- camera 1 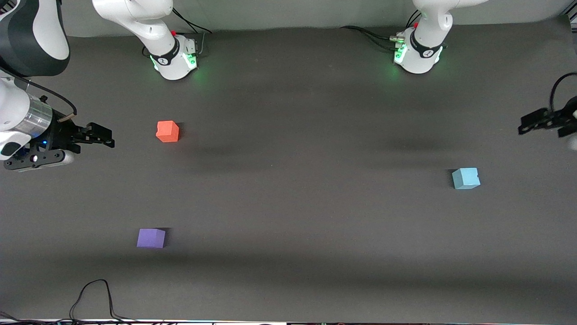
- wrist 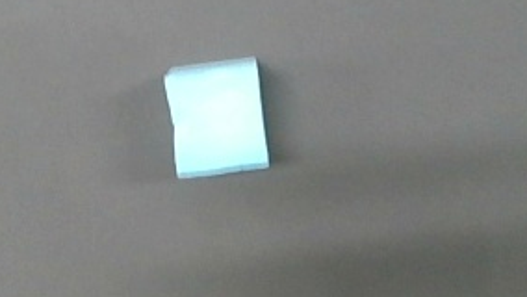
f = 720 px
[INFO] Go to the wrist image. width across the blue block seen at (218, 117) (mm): 58
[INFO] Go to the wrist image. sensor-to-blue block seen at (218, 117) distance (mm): 446
